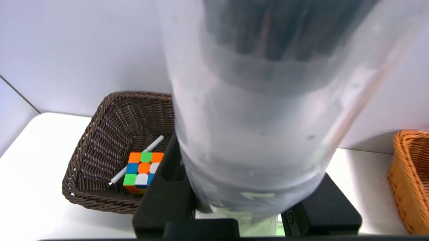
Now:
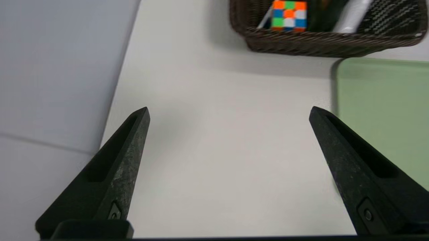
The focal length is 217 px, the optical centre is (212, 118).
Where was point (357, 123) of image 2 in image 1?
out of view
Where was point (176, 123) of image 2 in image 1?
out of view
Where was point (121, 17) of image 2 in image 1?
out of view
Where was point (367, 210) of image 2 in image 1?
on the gripper
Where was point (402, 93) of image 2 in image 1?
out of view
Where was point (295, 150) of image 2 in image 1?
out of view
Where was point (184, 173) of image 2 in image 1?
out of view
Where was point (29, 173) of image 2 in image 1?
out of view
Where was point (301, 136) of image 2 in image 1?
out of view
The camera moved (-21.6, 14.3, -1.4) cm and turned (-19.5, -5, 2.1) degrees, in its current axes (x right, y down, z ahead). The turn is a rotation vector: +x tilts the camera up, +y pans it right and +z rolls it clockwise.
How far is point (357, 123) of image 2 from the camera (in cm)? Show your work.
Same point in image 1: out of view, so can't triangulate
Depth by eye: about 37.6 cm
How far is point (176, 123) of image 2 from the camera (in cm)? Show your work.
Same point in image 1: out of view, so can't triangulate
Depth by eye: about 41.1 cm
